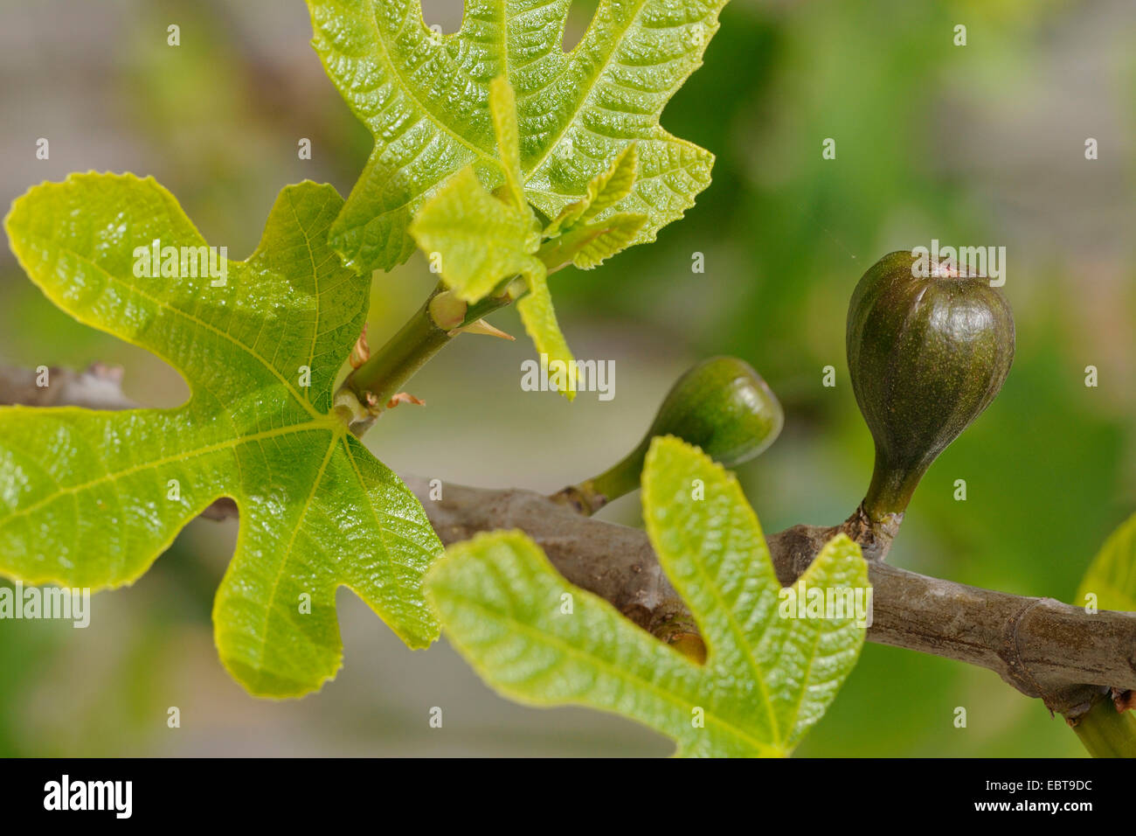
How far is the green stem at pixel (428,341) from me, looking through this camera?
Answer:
Approximately 18.0 centimetres
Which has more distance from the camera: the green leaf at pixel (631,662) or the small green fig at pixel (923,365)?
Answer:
The small green fig
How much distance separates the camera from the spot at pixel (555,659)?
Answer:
Approximately 14.3 centimetres
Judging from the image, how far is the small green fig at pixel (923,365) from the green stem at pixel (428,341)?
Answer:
Approximately 7.2 centimetres
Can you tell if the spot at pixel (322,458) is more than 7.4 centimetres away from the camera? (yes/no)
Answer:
Yes
